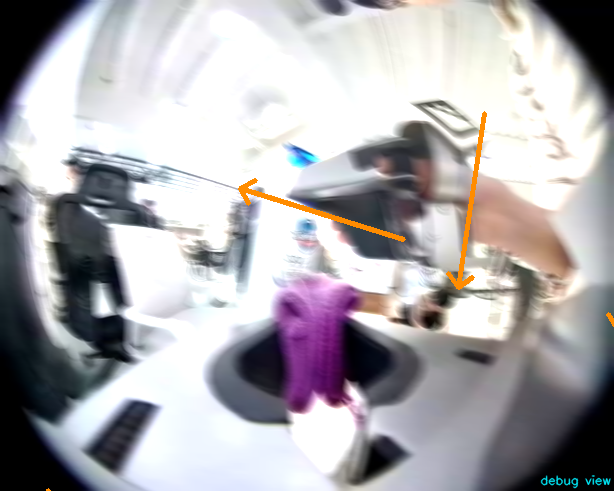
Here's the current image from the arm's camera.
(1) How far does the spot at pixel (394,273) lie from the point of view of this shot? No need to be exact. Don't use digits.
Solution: twelve feet
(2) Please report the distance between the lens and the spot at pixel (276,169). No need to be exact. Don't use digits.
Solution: eighteen feet
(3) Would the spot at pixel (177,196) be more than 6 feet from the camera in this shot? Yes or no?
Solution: yes
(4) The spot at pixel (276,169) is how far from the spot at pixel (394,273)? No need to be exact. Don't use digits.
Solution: nineteen feet
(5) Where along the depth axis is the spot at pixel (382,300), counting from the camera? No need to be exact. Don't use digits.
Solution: four feet
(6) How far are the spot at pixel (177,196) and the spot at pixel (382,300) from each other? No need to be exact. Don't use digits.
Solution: twenty feet
